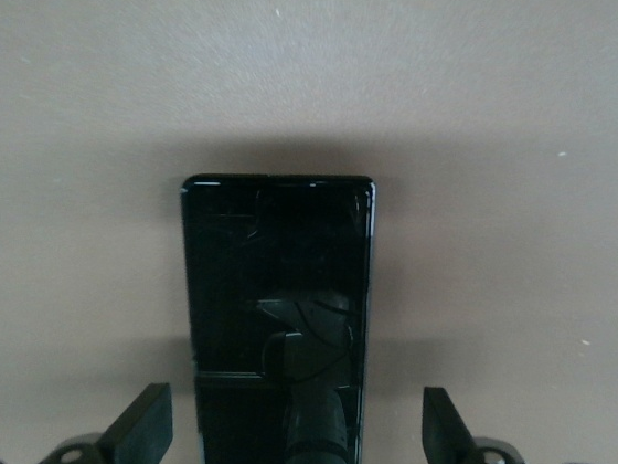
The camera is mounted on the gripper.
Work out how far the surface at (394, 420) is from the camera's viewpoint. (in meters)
0.19 m from the camera.

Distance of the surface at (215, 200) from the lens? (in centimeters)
Looks like 14 cm.

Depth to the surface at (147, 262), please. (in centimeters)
Depth: 17 cm.

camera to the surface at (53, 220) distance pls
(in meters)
Estimated at 0.17 m.

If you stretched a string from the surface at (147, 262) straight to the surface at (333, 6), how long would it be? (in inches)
Estimated: 5 in.

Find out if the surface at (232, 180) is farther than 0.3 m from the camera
no

